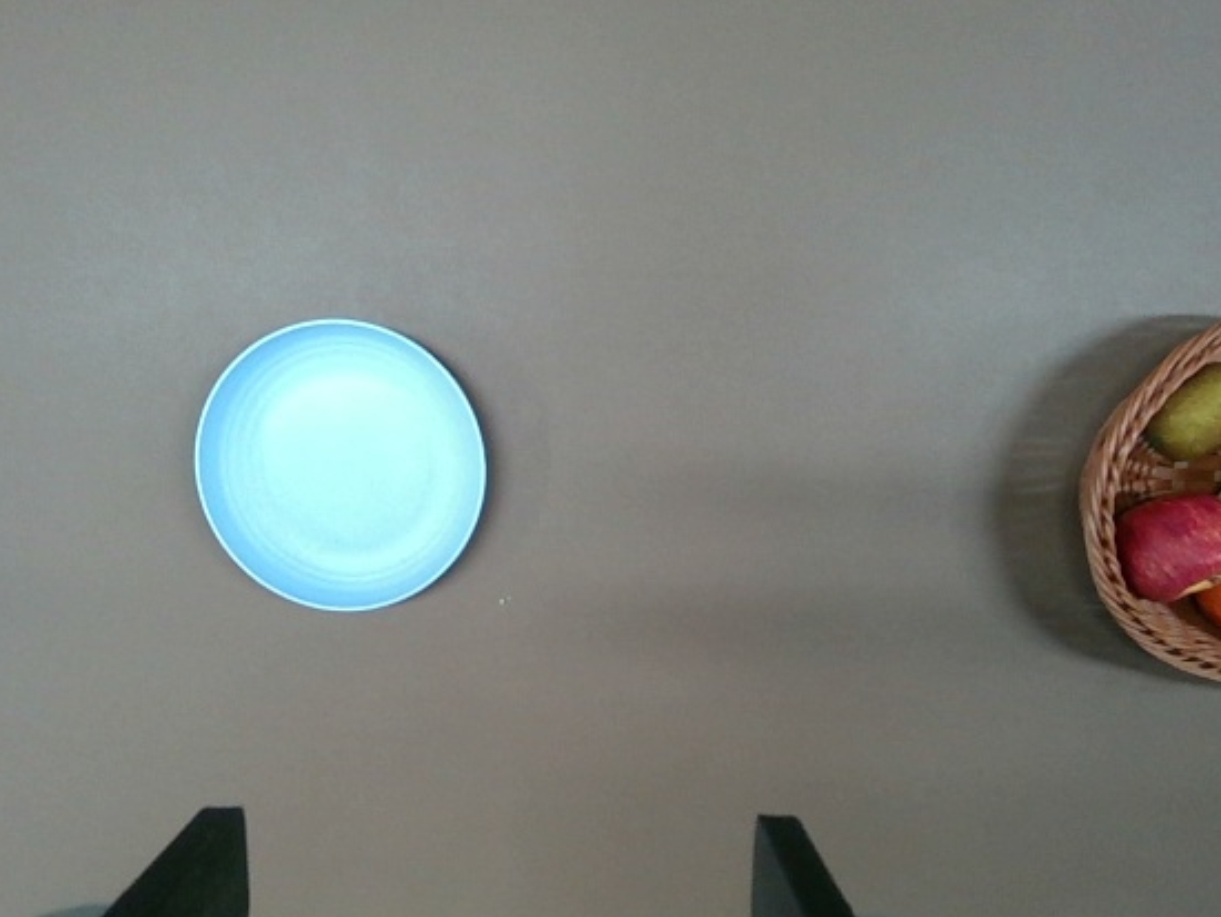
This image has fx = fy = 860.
Input: Looking at the picture, what's the actual width of the blue plate? I need it in centimeters. Return JSON.
Output: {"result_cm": 19.9}
Input: What depth does the camera see the apple at? I need it in centimeters. Return JSON.
Output: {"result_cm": 52.8}
Input: What is the distance between the camera and the blue plate? I need it in centimeters. Return JSON.
Output: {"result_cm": 59.9}
